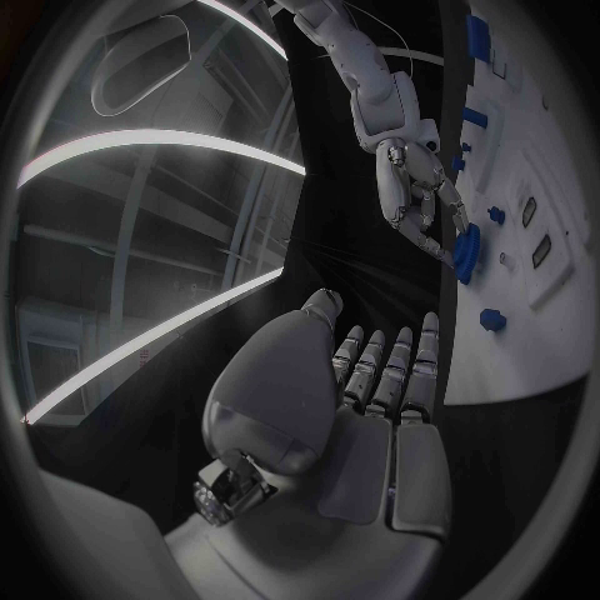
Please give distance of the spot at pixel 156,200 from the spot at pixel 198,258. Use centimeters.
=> approx. 85.0 centimeters
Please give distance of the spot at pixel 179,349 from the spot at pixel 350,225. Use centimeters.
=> approx. 133.7 centimeters
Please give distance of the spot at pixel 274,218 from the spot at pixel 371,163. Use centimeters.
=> approx. 204.6 centimeters
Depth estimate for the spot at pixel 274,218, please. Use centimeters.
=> approx. 287.2 centimeters
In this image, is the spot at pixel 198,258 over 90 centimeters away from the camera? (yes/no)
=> yes
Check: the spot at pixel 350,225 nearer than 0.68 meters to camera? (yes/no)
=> no
